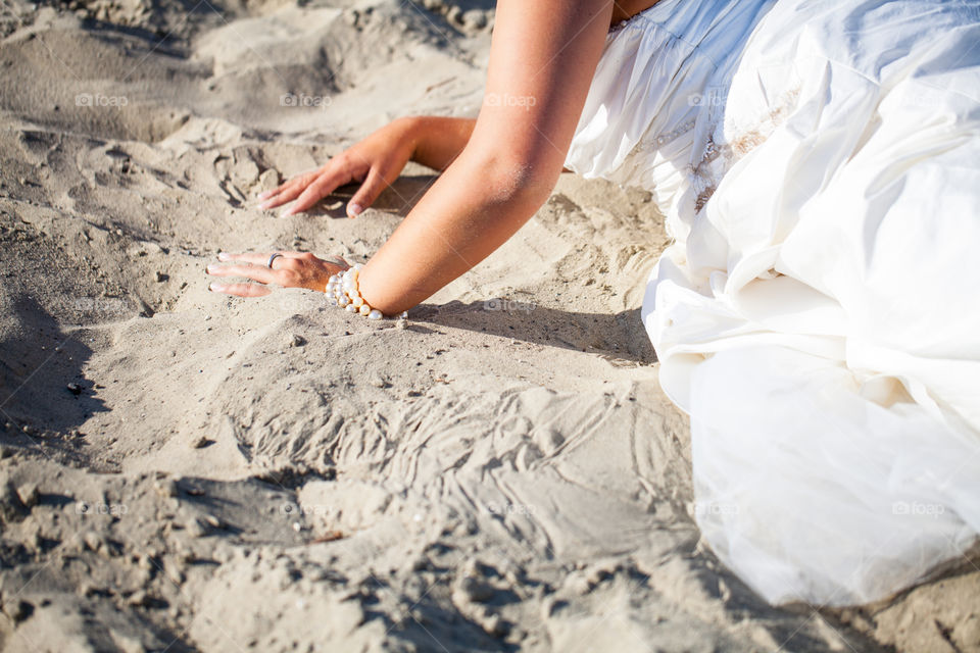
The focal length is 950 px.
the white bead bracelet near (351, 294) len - 0.075 m.
